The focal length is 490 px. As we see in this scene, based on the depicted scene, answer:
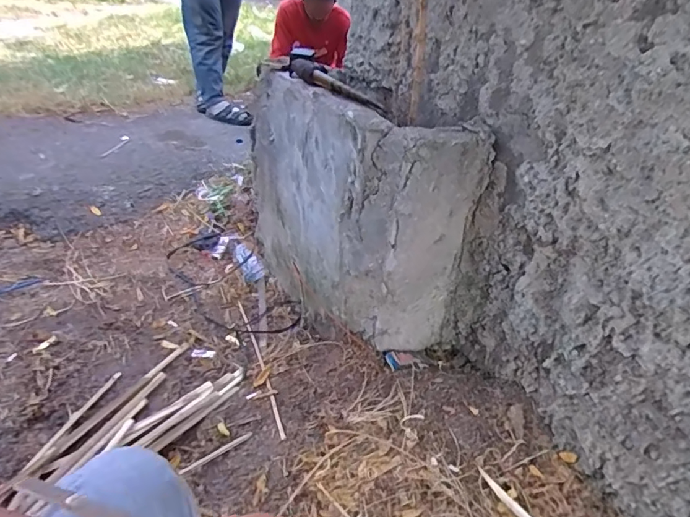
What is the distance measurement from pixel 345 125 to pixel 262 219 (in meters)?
0.668

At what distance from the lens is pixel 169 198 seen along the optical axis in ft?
5.814

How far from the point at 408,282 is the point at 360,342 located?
0.637 ft

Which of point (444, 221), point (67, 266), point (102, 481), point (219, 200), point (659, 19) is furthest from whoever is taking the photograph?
point (219, 200)

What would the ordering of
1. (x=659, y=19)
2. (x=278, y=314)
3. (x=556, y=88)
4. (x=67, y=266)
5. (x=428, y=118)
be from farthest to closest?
(x=67, y=266)
(x=278, y=314)
(x=428, y=118)
(x=556, y=88)
(x=659, y=19)

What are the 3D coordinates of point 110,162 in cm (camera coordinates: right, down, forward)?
(-95.8, -39.1, 201.1)

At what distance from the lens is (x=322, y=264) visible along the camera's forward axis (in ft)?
3.930

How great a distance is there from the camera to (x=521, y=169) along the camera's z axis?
3.128ft

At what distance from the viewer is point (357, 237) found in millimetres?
1040

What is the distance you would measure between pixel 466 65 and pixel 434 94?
111 millimetres

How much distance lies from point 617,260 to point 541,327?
0.223 m

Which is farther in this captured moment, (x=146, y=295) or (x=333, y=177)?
(x=146, y=295)

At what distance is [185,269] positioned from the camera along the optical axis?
4.972 ft

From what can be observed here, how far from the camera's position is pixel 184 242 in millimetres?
1615

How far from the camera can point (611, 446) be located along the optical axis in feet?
2.904

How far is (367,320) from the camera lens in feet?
3.683

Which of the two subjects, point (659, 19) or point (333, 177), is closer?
point (659, 19)

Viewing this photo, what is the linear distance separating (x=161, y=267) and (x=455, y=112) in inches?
38.86

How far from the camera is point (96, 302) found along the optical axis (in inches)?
54.15

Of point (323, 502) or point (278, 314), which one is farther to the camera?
point (278, 314)

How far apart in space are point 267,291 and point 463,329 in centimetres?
58.4

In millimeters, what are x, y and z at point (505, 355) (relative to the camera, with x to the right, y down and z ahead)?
(359, 217, 1082)

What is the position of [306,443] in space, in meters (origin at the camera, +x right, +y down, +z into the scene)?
(-0.080, 0.381, 1.007)
